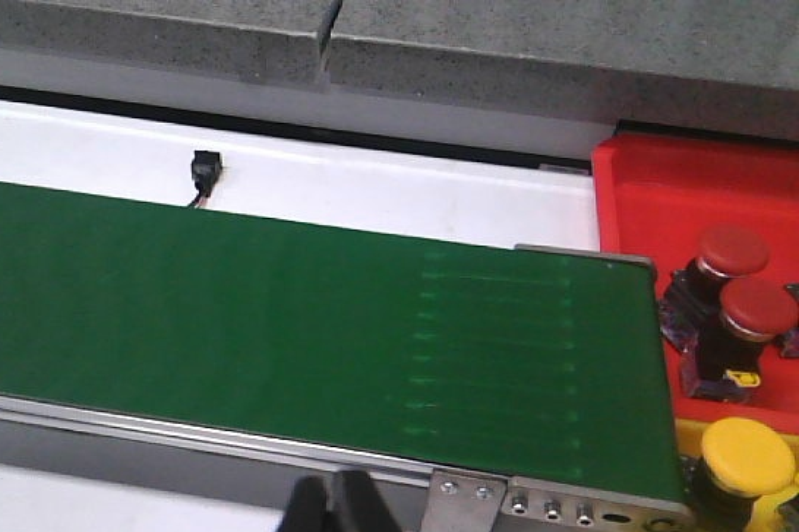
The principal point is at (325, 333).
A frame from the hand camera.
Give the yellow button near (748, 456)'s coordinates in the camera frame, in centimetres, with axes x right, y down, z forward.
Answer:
(18.4, 5.4, 31.8)
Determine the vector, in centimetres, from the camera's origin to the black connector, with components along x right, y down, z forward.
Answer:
(-9.2, -12.7, 54.9)
